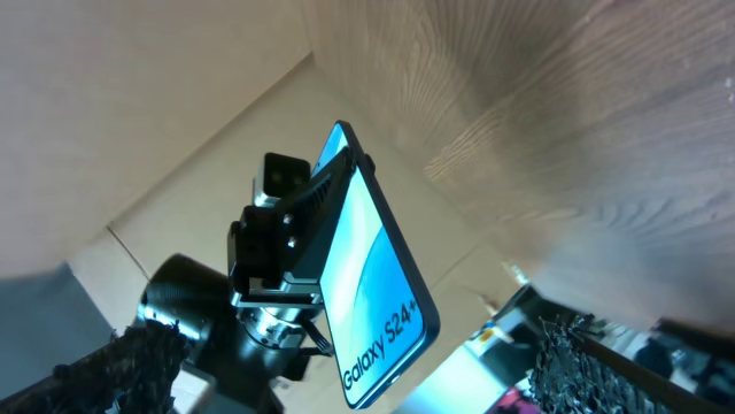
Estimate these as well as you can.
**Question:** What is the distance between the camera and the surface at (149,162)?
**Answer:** About 0.76 m.

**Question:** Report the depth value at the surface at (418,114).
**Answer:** About 0.62 m.

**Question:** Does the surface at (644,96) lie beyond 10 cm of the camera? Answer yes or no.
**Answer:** Yes.

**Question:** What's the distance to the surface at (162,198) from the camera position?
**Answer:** About 0.94 m.

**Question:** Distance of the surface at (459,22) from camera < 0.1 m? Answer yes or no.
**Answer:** No.

